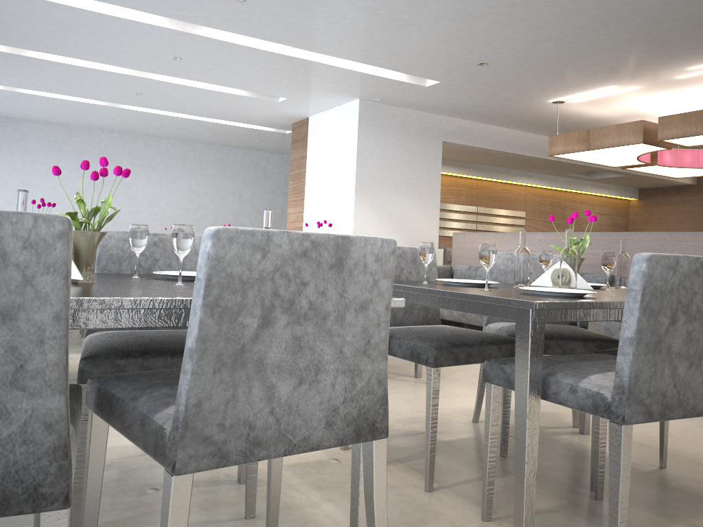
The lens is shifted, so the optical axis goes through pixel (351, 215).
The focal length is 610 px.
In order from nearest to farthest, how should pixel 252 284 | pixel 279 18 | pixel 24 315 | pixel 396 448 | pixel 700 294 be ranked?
pixel 24 315 → pixel 252 284 → pixel 700 294 → pixel 396 448 → pixel 279 18

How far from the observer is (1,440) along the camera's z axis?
750 millimetres

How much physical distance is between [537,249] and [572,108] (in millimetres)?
2027

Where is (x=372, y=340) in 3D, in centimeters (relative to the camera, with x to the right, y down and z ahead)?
(4, 23, 112)

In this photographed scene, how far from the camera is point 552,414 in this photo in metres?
2.91

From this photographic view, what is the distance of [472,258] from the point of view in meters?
6.70

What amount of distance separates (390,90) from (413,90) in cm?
25

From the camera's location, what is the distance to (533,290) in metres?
1.72

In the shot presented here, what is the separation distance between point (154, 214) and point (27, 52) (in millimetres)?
4524

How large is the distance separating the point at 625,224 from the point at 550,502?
35.3 ft

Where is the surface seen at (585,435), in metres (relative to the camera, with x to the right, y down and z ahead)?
(1.00, 0.93, 2.58)

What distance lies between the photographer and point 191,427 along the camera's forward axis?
92cm

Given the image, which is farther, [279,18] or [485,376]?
[279,18]

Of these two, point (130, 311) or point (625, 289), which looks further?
point (625, 289)

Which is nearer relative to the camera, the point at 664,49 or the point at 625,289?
the point at 625,289

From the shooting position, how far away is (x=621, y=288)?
93.3 inches

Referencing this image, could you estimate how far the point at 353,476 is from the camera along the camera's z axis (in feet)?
4.30

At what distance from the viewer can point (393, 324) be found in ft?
7.63

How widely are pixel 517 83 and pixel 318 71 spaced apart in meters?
2.00

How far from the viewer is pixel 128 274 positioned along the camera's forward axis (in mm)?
1742

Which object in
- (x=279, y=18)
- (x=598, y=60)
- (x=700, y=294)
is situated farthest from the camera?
(x=598, y=60)

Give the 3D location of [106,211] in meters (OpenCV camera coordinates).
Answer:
(-0.54, -0.01, 1.33)

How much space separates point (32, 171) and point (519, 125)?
7.26 metres
